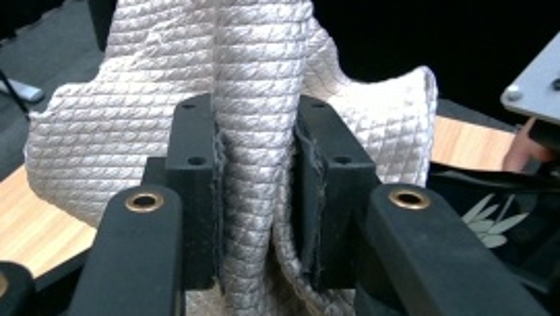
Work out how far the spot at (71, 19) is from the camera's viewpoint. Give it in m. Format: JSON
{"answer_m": 2.134}
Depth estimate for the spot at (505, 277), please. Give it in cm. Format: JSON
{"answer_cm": 6.1}
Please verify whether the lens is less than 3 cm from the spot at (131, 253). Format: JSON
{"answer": false}
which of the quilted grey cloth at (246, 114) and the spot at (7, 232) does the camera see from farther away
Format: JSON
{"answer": "spot at (7, 232)"}
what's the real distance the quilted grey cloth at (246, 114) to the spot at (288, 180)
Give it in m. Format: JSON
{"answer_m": 0.017}
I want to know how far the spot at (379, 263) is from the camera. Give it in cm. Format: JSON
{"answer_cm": 7.6}
